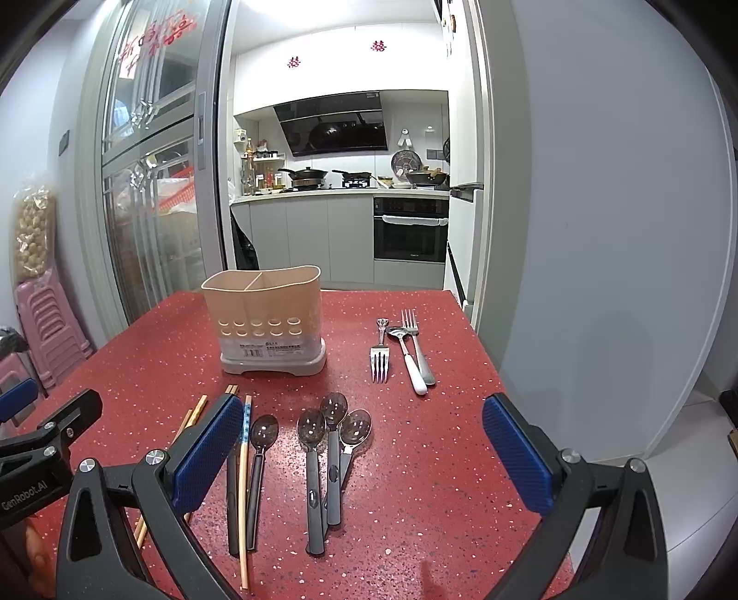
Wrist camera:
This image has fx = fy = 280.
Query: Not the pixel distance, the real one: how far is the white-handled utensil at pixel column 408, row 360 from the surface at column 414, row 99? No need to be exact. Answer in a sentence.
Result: It's about 228 centimetres.
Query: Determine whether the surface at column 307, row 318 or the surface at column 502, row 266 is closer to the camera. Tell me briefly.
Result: Going with the surface at column 307, row 318.
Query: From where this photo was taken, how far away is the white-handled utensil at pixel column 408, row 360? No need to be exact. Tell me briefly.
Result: Somewhere near 38 centimetres.
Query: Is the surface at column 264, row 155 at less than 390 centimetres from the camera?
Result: Yes.
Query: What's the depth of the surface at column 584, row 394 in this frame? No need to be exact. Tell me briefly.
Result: 40 centimetres or so.
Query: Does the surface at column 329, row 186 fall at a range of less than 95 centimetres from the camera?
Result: No.
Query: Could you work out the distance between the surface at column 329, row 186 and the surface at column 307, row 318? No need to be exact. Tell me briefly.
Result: Just about 194 centimetres.
